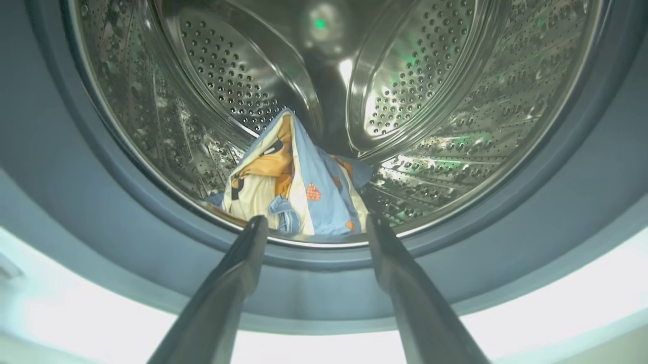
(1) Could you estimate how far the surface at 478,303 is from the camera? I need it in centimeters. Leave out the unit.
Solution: 15.7
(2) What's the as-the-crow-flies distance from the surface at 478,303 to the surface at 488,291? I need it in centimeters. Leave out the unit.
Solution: 1.0
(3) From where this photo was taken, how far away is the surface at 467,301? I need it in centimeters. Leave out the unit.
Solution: 16.4
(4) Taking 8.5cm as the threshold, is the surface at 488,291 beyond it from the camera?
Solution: Yes
